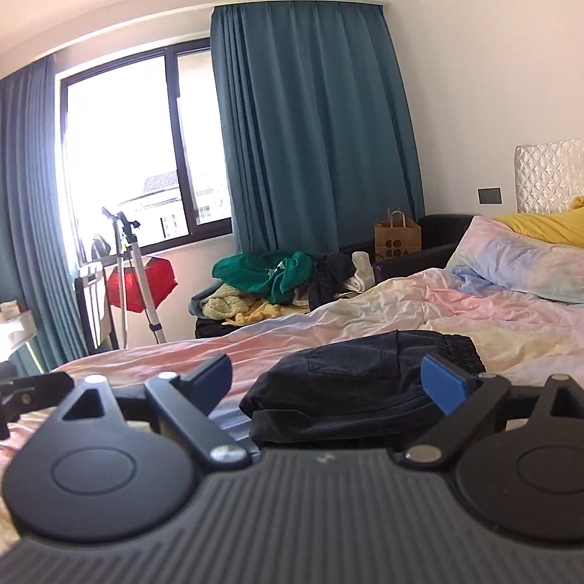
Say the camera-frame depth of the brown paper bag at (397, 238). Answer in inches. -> 80.2 inches.
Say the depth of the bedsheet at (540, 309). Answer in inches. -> 28.3 inches.
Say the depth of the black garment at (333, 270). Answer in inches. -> 69.0 inches.
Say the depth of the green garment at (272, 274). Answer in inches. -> 70.5 inches.
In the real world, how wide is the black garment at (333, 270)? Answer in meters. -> 0.274 meters.
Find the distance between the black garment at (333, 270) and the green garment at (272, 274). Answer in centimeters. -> 32.7 centimeters.
